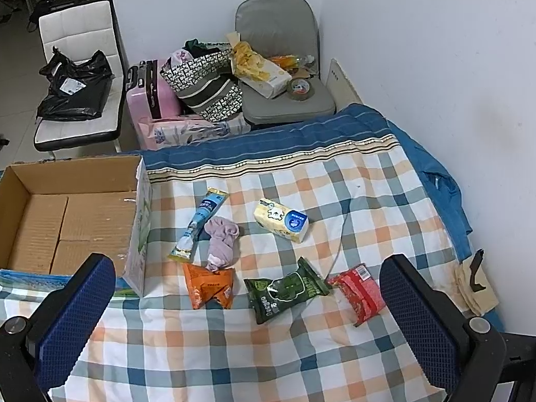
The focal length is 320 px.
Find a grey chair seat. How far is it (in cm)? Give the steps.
Pixel: (282, 109)
Endpoints: (243, 104), (332, 98)
Size in pixels = √((332 - 243)² + (104 - 98)²) = 89 px
Real size ≈ 40.8 cm
Distance from the camera = focal length · real size / size in pixels = 320 · 40.8 / 89 = 146.7 cm
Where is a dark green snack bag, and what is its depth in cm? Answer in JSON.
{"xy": [270, 297], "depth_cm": 50.9}
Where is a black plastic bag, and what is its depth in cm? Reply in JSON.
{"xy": [79, 88], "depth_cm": 133.6}
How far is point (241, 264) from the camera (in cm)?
57.2
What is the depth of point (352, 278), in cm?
54.2
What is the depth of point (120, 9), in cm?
130.0
